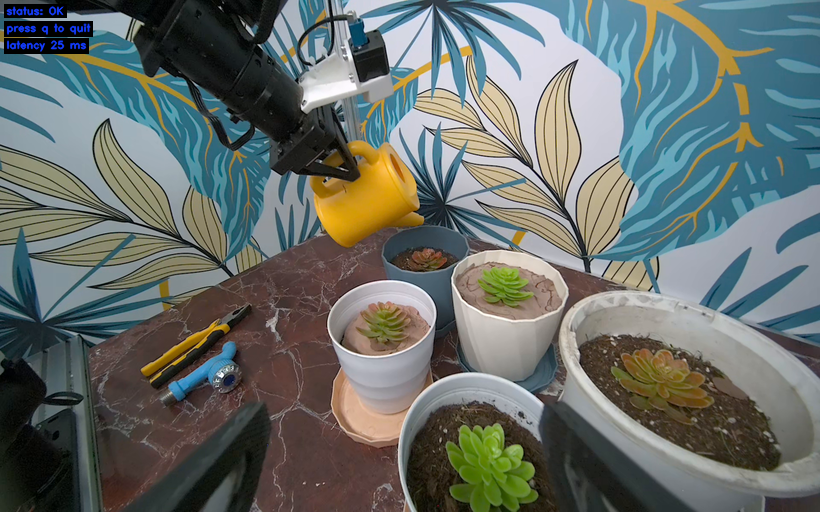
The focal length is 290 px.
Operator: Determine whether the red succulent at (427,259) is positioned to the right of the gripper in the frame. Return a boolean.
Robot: true
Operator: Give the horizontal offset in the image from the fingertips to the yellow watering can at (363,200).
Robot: left by 0.054 m
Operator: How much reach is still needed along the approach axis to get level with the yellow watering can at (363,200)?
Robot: 0.297 m
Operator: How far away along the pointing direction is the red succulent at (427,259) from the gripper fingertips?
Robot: 0.339 m
